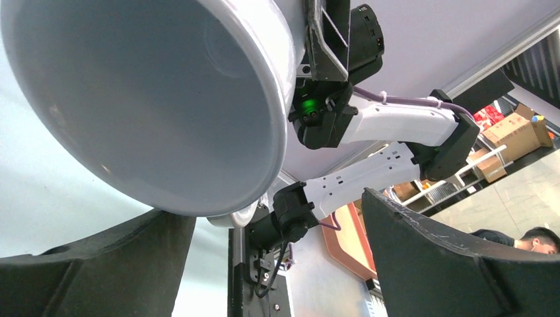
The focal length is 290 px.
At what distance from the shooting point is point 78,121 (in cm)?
9.8

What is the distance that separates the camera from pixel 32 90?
0.283 ft

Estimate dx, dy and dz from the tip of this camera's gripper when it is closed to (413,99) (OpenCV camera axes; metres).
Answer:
(0.187, -0.103, 0.251)

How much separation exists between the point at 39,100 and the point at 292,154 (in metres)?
0.782

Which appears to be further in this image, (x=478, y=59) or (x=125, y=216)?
(x=478, y=59)

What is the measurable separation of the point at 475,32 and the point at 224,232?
72.5cm

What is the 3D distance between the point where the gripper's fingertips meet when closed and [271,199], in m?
0.581

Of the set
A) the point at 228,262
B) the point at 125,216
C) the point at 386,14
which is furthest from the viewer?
the point at 386,14

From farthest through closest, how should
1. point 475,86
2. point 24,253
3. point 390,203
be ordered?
point 475,86 → point 24,253 → point 390,203

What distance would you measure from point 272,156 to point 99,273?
0.053m

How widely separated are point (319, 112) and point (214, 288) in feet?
1.024

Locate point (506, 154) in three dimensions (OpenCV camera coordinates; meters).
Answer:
(2.544, -0.045, 3.193)

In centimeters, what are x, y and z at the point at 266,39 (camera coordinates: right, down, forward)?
(-0.4, -2.8, 6.7)

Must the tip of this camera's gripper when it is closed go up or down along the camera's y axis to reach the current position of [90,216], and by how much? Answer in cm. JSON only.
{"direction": "down", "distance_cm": 5.3}

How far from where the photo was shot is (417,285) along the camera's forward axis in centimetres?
8.8

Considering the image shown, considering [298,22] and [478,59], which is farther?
[478,59]

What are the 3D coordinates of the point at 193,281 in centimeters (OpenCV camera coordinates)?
(-12.9, 18.0, 41.4)

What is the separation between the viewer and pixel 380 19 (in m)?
0.626

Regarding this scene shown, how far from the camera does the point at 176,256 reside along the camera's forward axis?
0.390ft

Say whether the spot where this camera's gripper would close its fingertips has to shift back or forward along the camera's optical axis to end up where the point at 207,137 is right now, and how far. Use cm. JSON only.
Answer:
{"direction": "back", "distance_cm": 2.7}

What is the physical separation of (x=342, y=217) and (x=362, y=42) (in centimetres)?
79.9

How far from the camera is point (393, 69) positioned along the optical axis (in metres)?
0.702

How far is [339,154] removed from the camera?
34.56 inches

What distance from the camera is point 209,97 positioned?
0.130 meters

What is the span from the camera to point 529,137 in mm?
3062

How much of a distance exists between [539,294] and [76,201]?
0.429 metres

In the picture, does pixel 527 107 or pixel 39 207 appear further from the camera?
pixel 527 107
